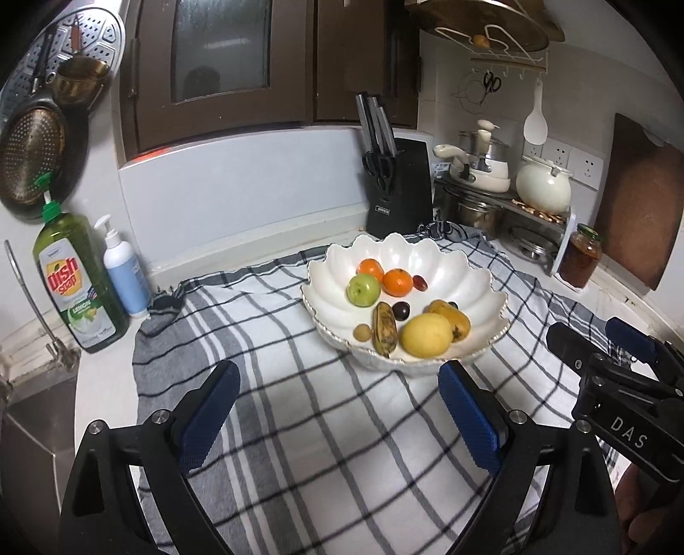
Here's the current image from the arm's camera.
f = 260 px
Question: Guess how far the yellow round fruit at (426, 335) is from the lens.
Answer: Somewhere near 28 cm.

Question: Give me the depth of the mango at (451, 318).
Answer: Approximately 32 cm.

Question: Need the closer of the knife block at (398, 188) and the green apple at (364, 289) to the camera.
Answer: That's the green apple.

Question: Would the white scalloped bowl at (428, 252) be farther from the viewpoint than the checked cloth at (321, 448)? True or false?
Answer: True

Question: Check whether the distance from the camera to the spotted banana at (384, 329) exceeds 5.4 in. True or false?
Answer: True

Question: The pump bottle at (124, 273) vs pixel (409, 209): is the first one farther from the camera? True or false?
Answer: False

